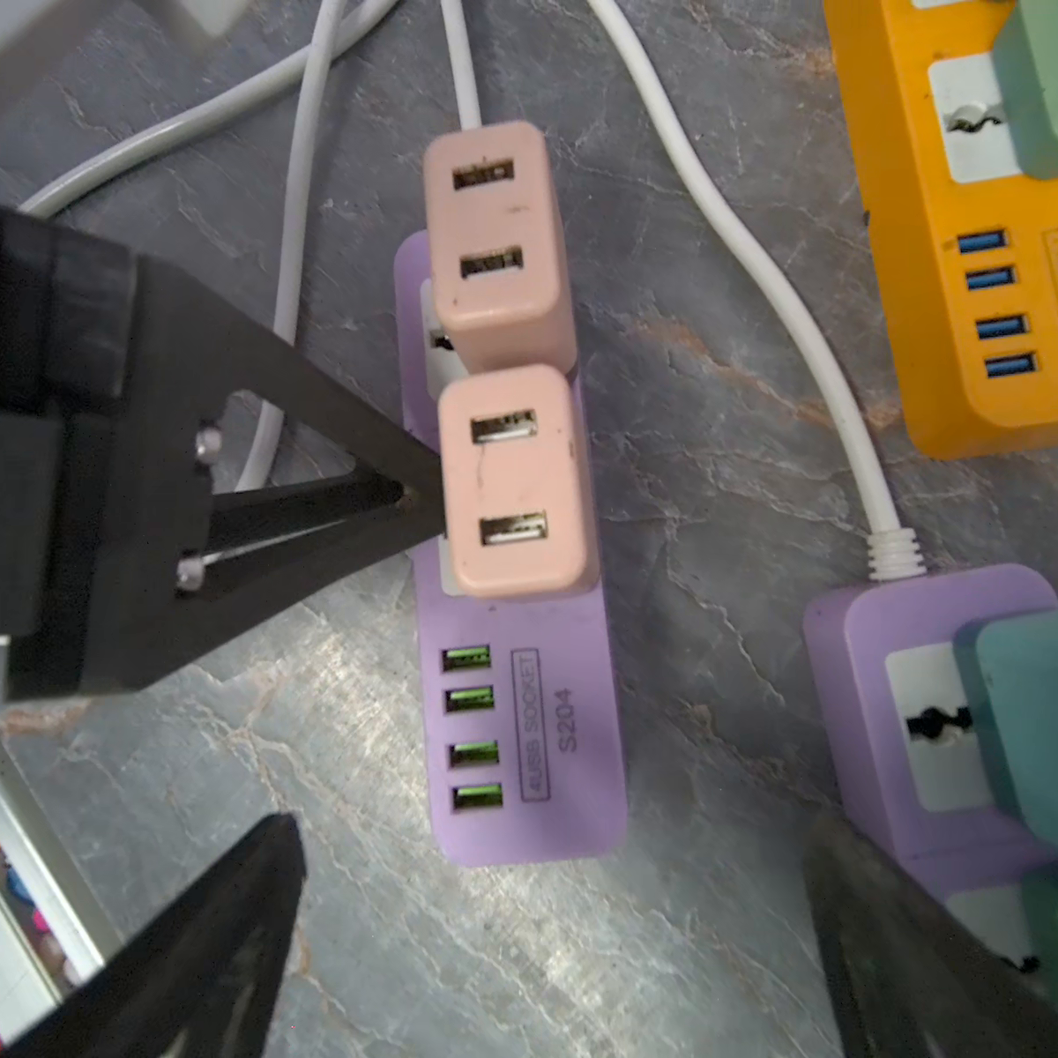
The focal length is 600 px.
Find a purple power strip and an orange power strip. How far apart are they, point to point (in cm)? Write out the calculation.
Purple power strip: pixel (562, 813), depth ~ 14.4 cm
Orange power strip: pixel (1015, 270), depth ~ 15.1 cm
Difference in the image plane ~ 17.0 cm
Depth difference = 15.1 - 14.4 = 0.7 cm
Straight-line distance = sqrt(difference in the image plane**2 + depth difference**2) = sqrt(17.0**2 + 0.7**2) = 17.0 cm
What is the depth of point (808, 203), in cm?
19.0
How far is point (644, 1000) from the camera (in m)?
0.163
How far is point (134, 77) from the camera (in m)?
0.230
